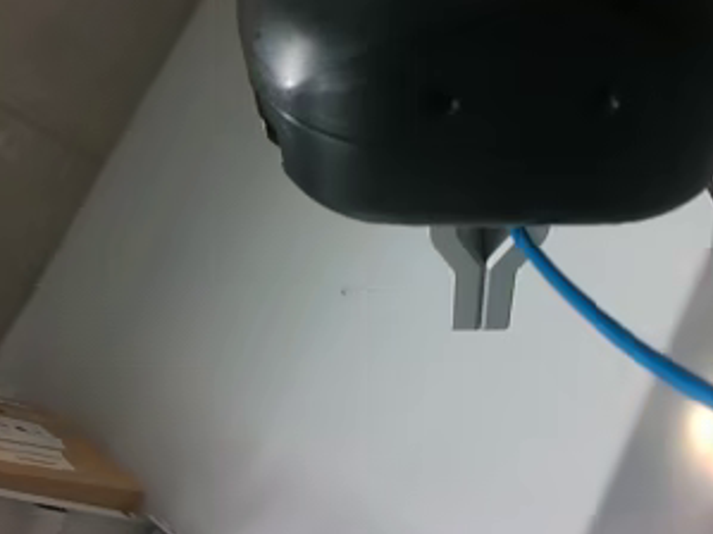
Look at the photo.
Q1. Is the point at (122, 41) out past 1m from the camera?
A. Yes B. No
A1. A.

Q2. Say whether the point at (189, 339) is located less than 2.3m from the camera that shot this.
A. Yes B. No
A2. A.

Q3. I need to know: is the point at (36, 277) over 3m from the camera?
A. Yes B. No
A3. B.

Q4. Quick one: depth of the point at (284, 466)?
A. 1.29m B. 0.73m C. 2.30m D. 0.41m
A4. A.

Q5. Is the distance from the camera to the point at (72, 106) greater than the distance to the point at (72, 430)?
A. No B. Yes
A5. B.

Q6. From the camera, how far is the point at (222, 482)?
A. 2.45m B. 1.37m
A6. B.

